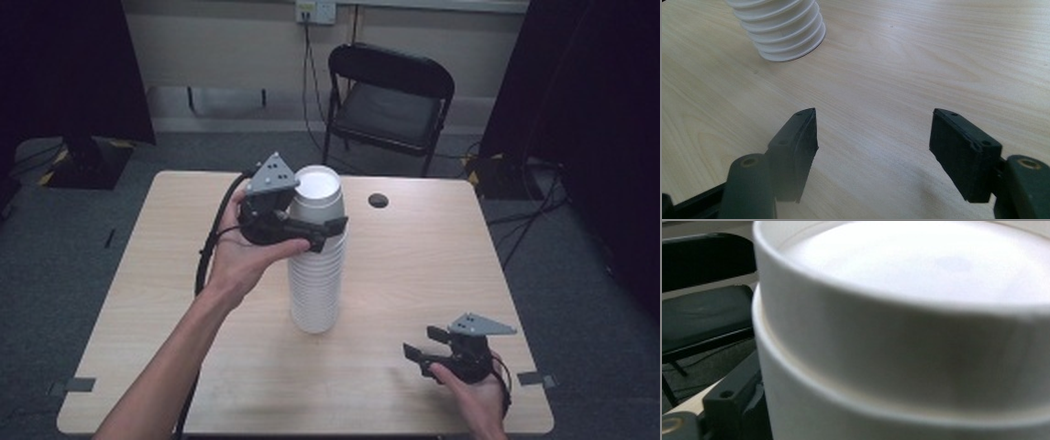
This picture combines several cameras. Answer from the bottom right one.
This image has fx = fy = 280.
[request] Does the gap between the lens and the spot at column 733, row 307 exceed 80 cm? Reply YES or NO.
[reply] YES
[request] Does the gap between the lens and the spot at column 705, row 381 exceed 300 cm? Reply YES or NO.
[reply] NO
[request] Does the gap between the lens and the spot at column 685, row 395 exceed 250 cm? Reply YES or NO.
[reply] NO
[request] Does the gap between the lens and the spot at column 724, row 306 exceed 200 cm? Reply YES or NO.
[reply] NO
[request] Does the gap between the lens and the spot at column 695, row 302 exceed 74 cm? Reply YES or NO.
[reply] YES
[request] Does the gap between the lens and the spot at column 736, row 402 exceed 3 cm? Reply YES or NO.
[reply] YES
